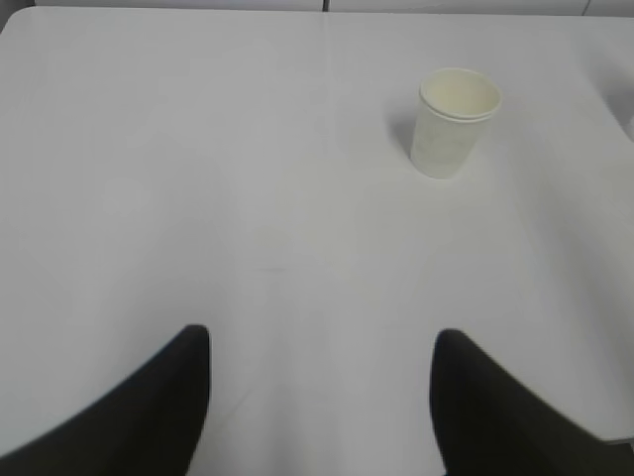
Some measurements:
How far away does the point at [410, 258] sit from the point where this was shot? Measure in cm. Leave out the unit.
42.7
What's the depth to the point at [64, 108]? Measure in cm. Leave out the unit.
52.1
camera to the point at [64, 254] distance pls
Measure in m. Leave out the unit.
0.407
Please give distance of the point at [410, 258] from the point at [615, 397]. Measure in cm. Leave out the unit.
18.0
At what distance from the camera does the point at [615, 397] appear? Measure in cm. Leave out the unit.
36.0
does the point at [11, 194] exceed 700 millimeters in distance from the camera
No.
